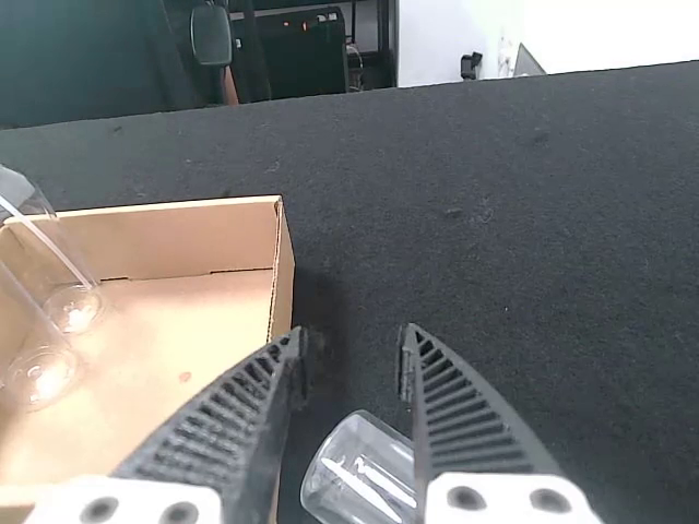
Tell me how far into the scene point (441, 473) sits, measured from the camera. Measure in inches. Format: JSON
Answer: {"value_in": 3.2}
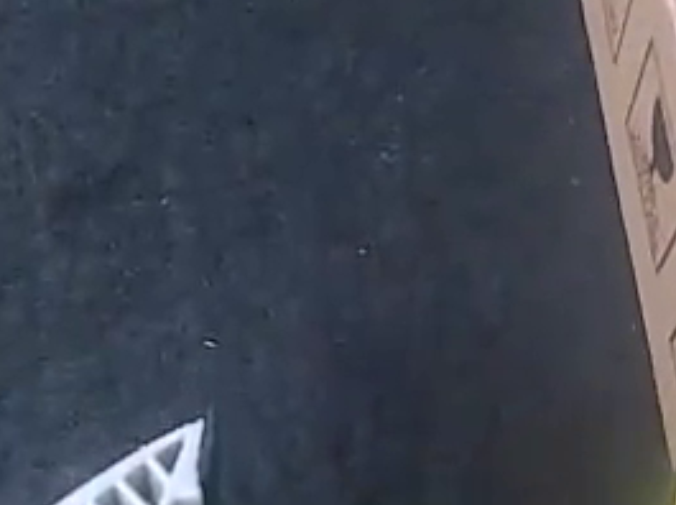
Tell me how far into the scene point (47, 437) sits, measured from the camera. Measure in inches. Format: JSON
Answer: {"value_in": 6.6}
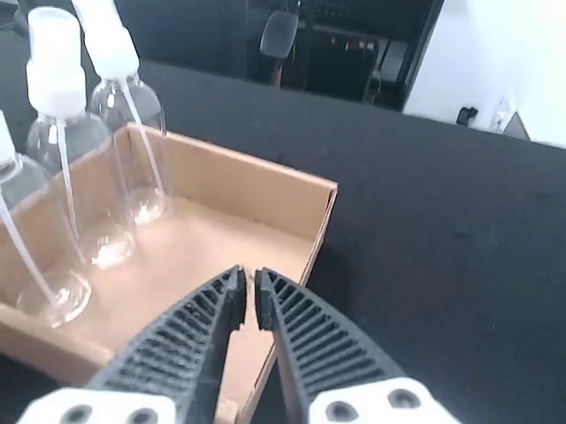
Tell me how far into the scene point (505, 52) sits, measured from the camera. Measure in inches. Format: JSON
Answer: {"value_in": 52.9}
